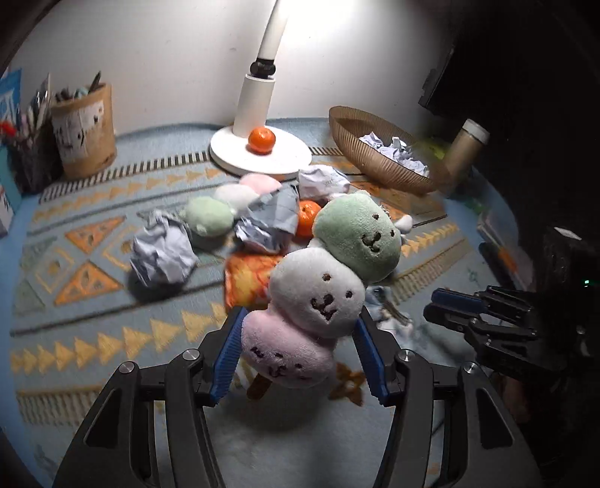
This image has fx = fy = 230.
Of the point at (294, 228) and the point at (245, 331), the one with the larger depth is the point at (294, 228).
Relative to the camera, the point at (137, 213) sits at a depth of 206 millimetres.
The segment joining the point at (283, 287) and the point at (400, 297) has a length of 184 millimetres.
